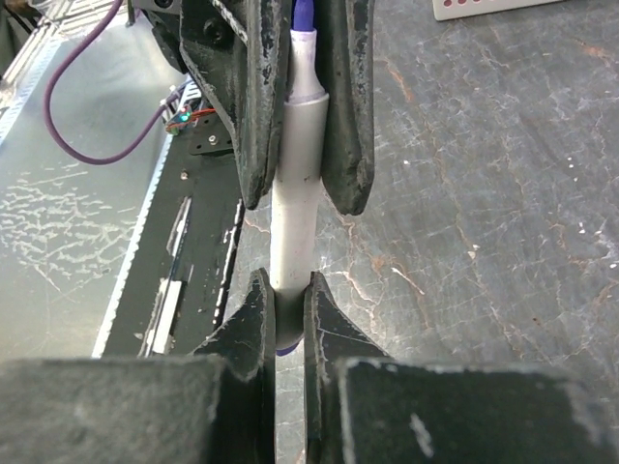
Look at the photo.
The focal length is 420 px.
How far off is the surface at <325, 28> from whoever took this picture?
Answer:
Around 8.9 cm
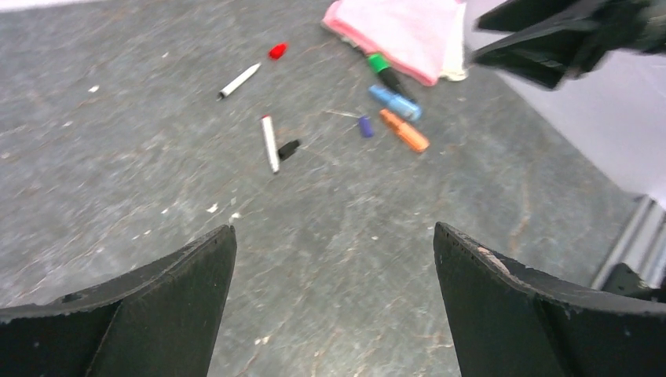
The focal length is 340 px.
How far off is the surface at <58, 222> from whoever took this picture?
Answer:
Around 30.8 cm
